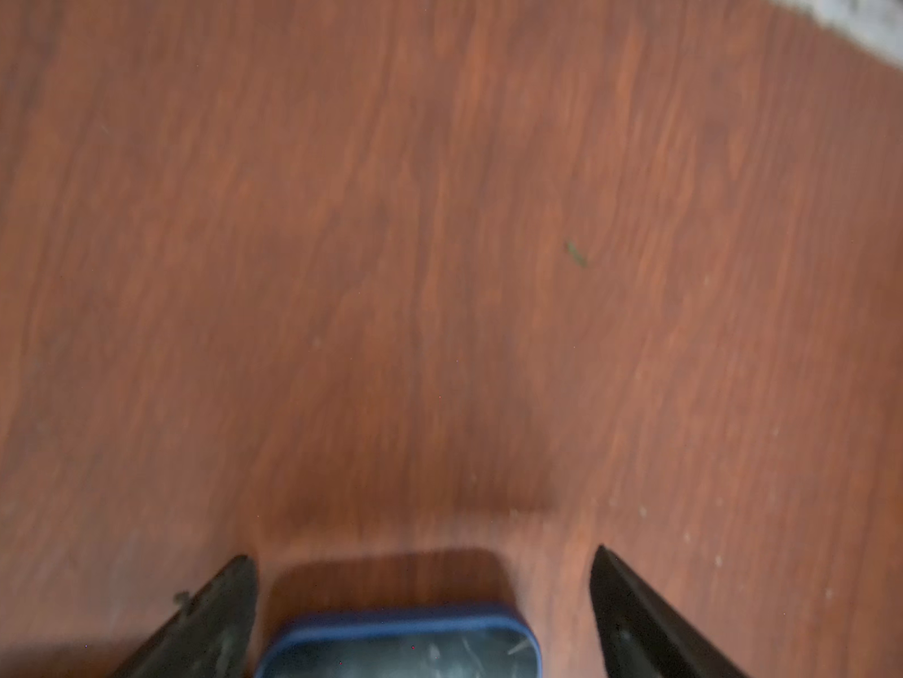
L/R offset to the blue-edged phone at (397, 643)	left: 0.8 cm
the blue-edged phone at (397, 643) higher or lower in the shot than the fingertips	lower
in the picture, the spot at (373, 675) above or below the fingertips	below
